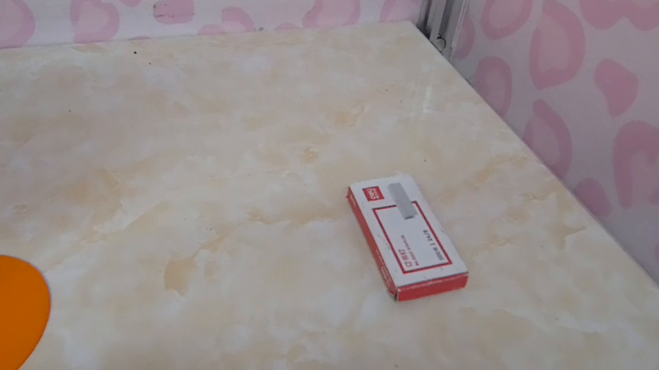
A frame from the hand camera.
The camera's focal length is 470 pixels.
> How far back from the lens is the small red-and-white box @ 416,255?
Around 23.8 centimeters.
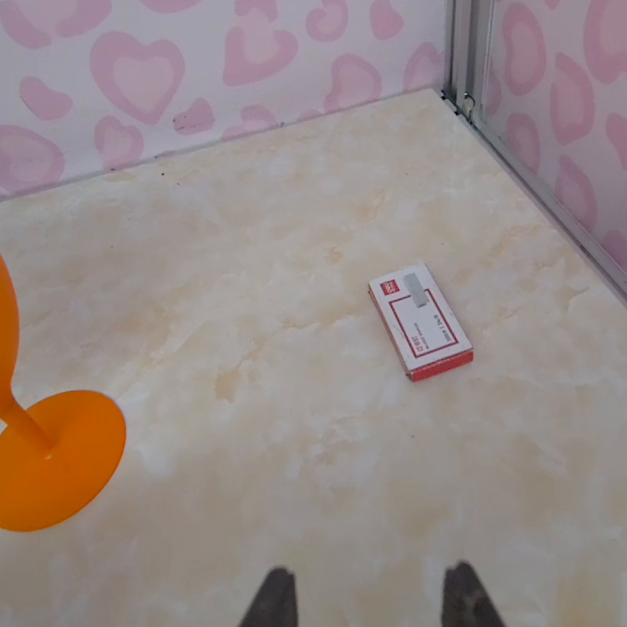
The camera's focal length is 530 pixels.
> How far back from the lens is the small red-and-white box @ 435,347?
Around 30.3 centimeters.
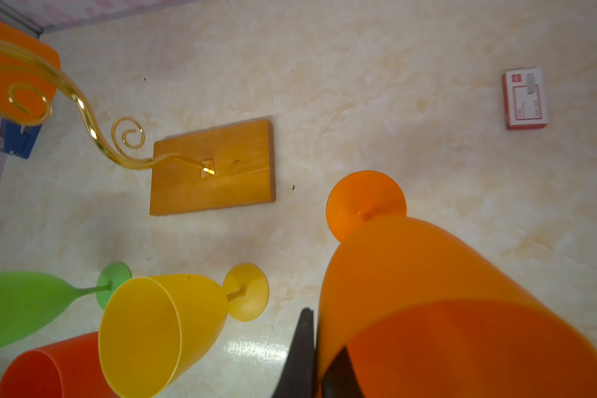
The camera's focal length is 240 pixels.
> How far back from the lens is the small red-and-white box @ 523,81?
Around 29.9 centimeters.
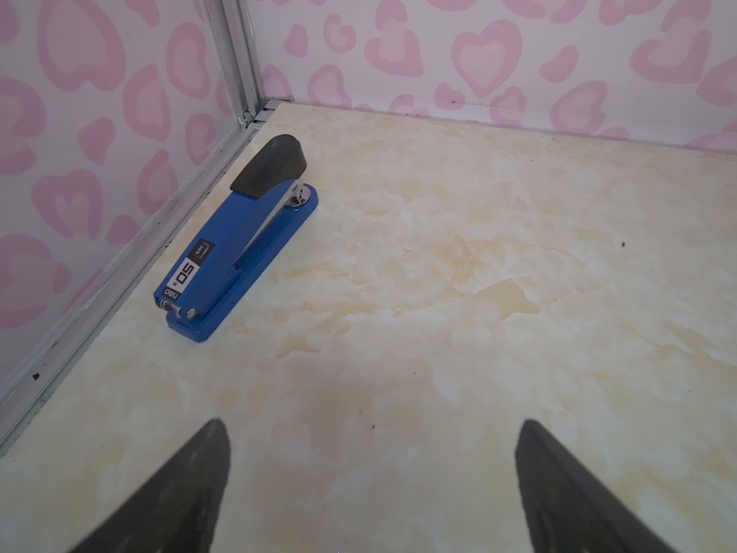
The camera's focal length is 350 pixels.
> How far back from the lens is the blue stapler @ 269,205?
Around 25.9 centimeters.
